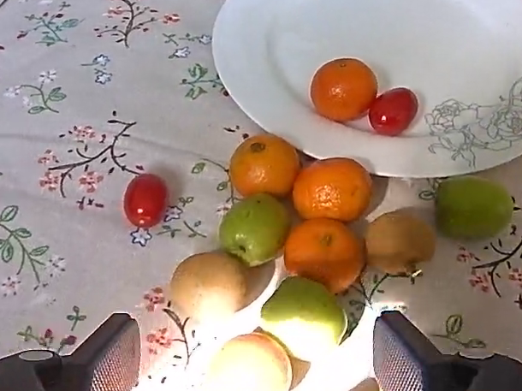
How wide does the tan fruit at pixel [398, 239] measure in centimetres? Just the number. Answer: 3.0
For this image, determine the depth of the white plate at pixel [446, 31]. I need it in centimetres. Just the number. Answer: 37.7
